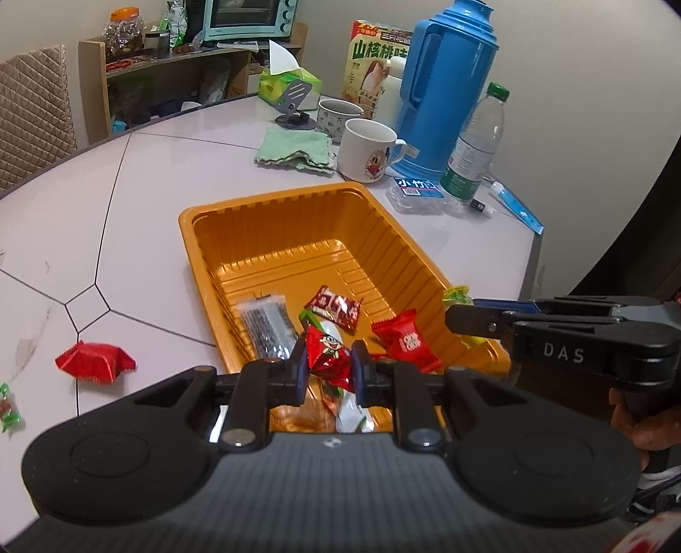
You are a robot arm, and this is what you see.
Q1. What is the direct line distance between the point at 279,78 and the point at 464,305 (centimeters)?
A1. approx. 65.1 centimeters

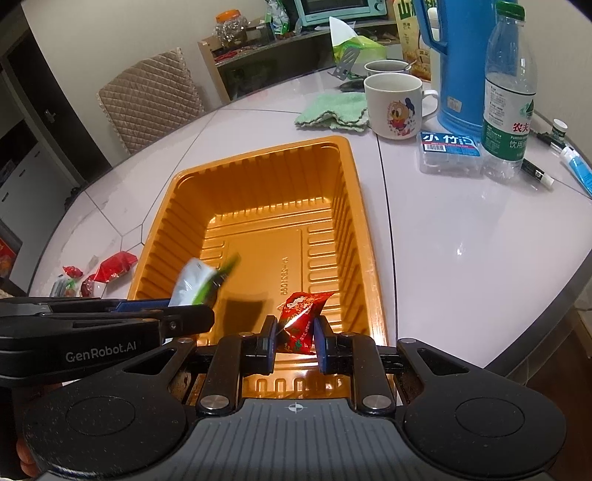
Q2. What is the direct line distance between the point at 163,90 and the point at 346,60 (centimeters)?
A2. approx. 90.3 centimeters

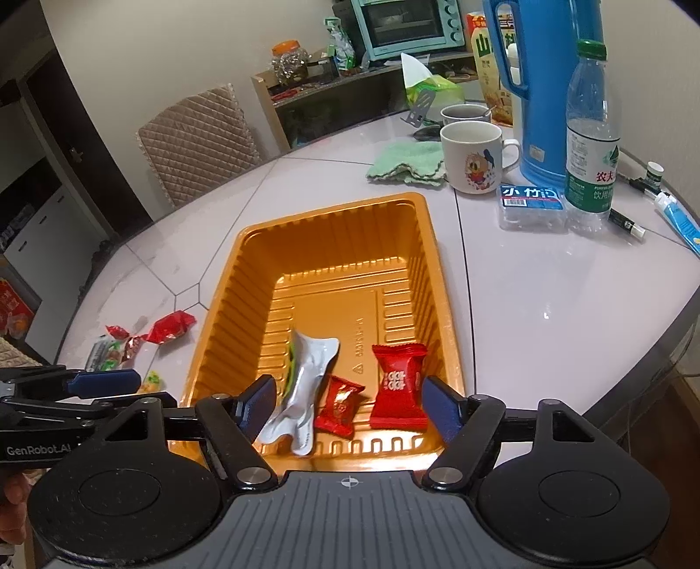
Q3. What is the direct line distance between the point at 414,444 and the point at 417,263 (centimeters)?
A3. approx. 16.5 centimeters

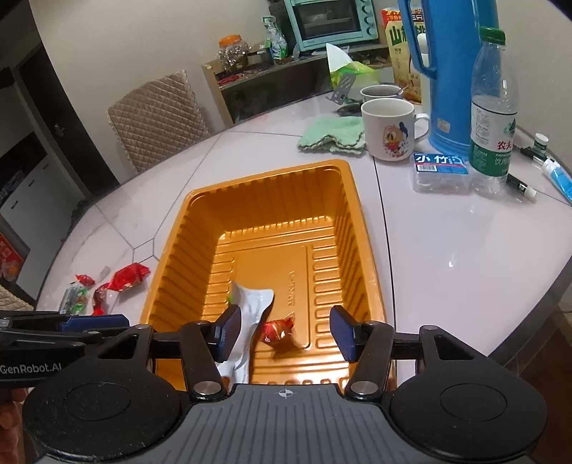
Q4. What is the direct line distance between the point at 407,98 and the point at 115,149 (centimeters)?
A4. approx. 148.6 centimeters

